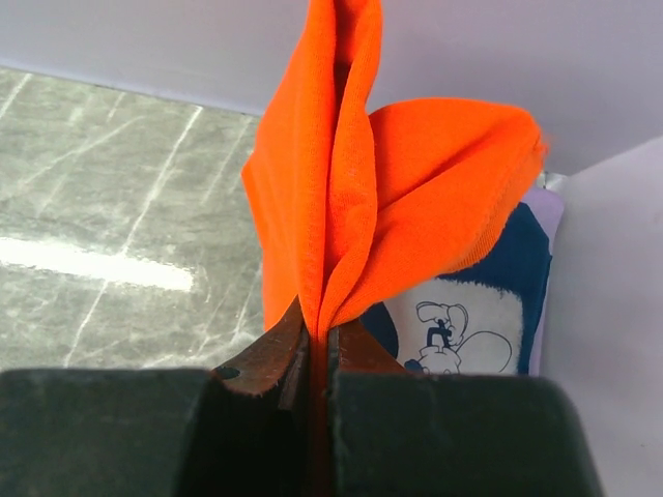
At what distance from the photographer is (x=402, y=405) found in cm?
3.2

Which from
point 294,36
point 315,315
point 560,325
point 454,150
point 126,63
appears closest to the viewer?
point 315,315

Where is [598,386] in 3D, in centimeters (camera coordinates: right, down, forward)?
(19.7, 10.7, 30.7)

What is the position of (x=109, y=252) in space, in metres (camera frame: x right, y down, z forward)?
(-0.197, 0.005, 0.346)

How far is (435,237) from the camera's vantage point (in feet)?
0.402

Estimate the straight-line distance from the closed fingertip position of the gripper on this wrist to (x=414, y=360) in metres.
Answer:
0.185

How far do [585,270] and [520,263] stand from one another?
0.061 metres

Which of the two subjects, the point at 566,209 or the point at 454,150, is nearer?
the point at 454,150

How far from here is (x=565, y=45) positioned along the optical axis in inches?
8.38

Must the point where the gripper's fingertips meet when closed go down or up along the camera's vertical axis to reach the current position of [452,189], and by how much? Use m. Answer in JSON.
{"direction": "up", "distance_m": 0.036}

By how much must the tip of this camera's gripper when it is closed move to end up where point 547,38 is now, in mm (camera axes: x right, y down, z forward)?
(114, -127, 61)

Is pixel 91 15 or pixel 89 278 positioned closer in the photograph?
pixel 91 15

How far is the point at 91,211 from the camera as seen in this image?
348 mm

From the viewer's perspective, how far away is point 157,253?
35.0 cm

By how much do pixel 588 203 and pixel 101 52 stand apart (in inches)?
16.54

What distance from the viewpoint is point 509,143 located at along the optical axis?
135mm

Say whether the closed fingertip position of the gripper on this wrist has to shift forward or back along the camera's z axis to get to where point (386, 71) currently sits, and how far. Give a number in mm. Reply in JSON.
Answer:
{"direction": "forward", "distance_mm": 122}

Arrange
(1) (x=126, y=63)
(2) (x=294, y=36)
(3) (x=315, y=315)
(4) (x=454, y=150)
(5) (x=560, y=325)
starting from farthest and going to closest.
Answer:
(5) (x=560, y=325) > (1) (x=126, y=63) > (2) (x=294, y=36) > (4) (x=454, y=150) > (3) (x=315, y=315)

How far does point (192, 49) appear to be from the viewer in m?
0.281

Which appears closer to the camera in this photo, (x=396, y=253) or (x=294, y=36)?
(x=396, y=253)

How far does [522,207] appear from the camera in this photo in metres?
0.341

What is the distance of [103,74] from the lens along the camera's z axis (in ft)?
1.132

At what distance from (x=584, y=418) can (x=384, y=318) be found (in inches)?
6.86

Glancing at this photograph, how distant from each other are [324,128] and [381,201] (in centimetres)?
2.8

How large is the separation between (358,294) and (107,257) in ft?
1.019

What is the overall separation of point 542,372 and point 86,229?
425 millimetres

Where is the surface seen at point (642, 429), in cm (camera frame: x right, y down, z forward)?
(19.9, 12.0, 26.5)
